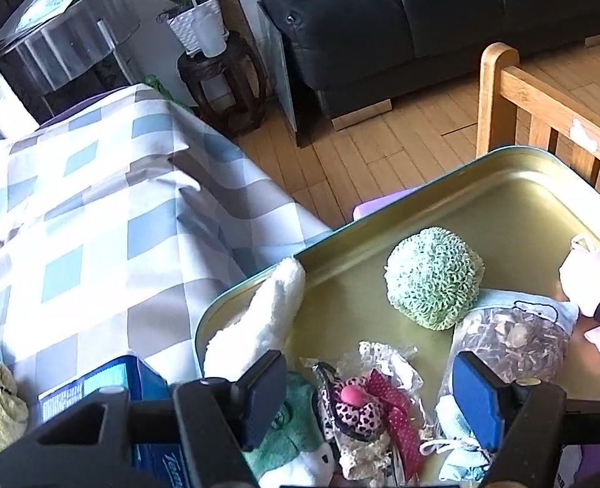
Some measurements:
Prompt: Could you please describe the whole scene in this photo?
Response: A gripper with dark fingers and blue pads is held over a gold-coloured tray containing soft toys, a fuzzy green ball and small items in clear plastic. Beside it is a surface covered with a blue, grey and white checked cloth, with a blue box near the bottom. A wooden floor, a black sofa, part of a wooden chair and a white pot on a dark stand are visible in the background.

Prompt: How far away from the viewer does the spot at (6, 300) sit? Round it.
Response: approximately 48 centimeters

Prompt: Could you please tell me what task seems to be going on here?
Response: The gripper seems to be reaching over the items to pick one up or put one down, though it isn't clear which.

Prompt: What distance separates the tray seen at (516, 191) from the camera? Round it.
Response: approximately 33 centimeters

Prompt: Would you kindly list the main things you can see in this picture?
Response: I can see a gripper, a gold-coloured tray, a fuzzy green ball, soft toys, plastic-wrapped items, a blue box, a checked cloth, a wooden chair, a black sofa and a white pot on a stand.

